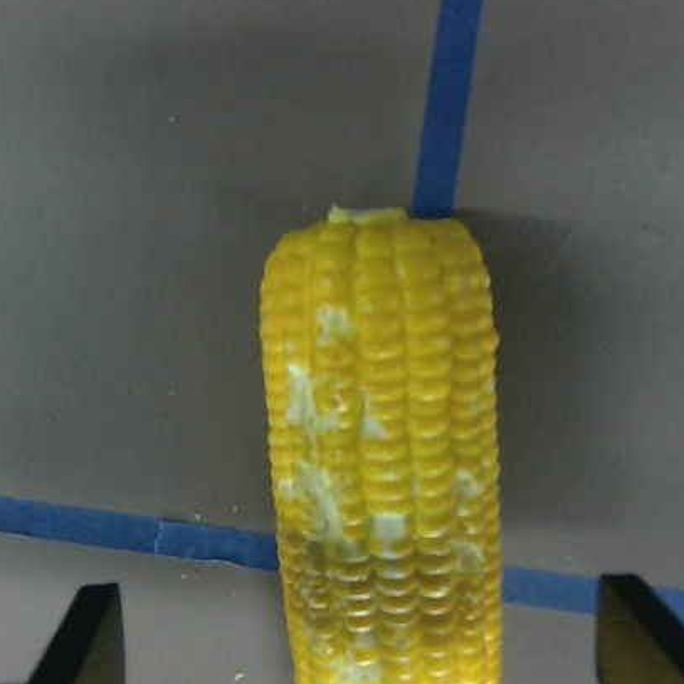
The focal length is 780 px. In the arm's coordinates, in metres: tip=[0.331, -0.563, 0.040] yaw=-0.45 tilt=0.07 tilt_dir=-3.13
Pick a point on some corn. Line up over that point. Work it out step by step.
Corn: at (377, 326)
Spot straight below the gripper: (353, 596)
Offset right in the image: about 0.005 m
Offset up in the image: about 0.057 m
Image right, in the arm's axes = (cos(yaw), sin(yaw)) = (cos(-0.45), sin(-0.45)) = (0.900, -0.435)
Image up, in the arm's axes = (-sin(yaw), cos(yaw)) = (0.435, 0.900)
Move = offset right * image right + offset up * image up = 0.005 * (0.900, -0.435) + 0.057 * (0.435, 0.900) = (0.029, 0.049) m
Target = tip + move = (0.331, -0.563) + (0.029, 0.049) = (0.360, -0.514) m
Length of the move = sqrt(0.029^2 + 0.049^2) = 0.057 m
Lined up to begin with (within 0.02 m)? 0.057 >= 0.02, so no
